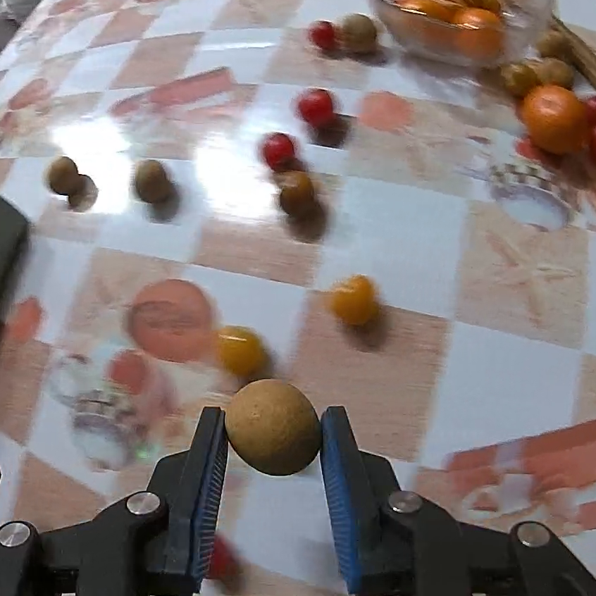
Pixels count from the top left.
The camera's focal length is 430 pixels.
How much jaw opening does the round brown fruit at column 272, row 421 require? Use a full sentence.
A grasp on the round brown fruit at column 272, row 421 requires a jaw opening of about 0.03 m.
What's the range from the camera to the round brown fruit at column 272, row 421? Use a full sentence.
The distance between the lens and the round brown fruit at column 272, row 421 is 0.11 m.
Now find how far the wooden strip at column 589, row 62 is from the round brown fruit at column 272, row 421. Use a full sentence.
The direct distance between the round brown fruit at column 272, row 421 and the wooden strip at column 589, row 62 works out to 0.29 m.
